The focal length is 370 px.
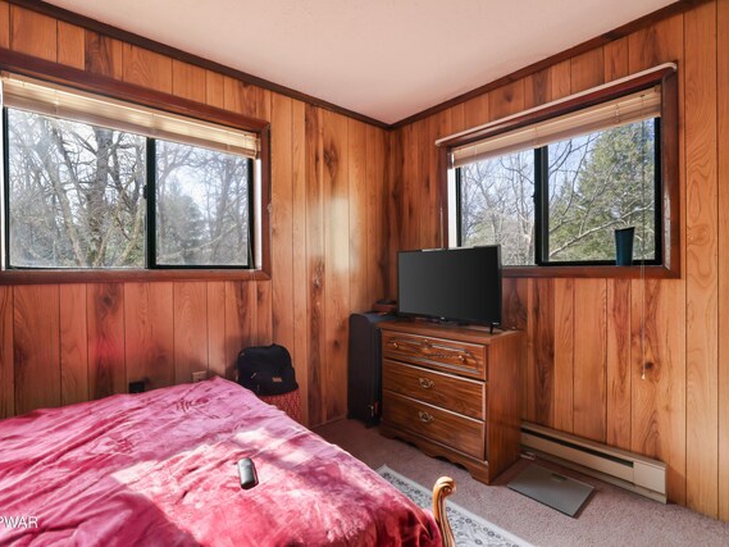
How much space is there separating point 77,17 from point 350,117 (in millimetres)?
1849

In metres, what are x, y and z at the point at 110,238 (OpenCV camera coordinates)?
(-1.44, -0.20, 2.04)

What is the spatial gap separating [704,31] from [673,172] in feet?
2.22

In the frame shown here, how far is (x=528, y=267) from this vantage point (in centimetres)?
253

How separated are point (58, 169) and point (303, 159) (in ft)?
4.91

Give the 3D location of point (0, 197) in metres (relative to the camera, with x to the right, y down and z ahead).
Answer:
(-1.70, -0.35, 1.66)

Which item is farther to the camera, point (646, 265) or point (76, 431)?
point (646, 265)

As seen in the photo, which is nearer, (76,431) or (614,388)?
(76,431)

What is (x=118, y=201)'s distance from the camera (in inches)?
81.6

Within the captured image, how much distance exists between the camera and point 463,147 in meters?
2.88

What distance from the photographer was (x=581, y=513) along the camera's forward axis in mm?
1875

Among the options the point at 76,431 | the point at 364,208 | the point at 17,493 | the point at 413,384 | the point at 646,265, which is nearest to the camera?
the point at 17,493

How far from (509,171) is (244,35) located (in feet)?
6.39

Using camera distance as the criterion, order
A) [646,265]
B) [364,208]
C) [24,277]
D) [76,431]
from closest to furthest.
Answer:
[76,431] → [24,277] → [646,265] → [364,208]

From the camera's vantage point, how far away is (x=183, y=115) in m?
2.26

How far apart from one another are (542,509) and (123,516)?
75.1 inches

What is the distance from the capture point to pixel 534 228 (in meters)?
2.55

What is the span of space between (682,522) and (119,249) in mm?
3234

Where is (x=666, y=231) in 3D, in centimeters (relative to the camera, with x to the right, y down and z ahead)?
(159, -22, 199)

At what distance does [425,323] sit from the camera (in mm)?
2714

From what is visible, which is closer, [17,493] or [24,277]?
[17,493]

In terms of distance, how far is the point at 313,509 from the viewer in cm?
94

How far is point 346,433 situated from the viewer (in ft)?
9.01
